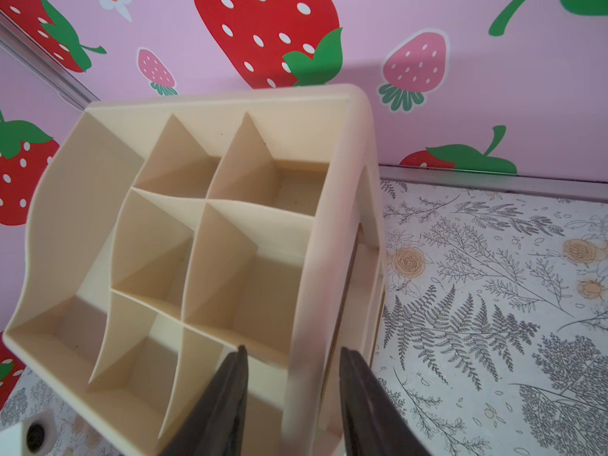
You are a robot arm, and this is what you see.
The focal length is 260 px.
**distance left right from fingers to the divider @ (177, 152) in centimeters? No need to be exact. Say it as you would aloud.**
Left: seven centimetres

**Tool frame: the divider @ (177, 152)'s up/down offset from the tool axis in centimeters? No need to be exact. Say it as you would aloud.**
Up: five centimetres

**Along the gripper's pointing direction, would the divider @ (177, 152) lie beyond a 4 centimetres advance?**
Yes

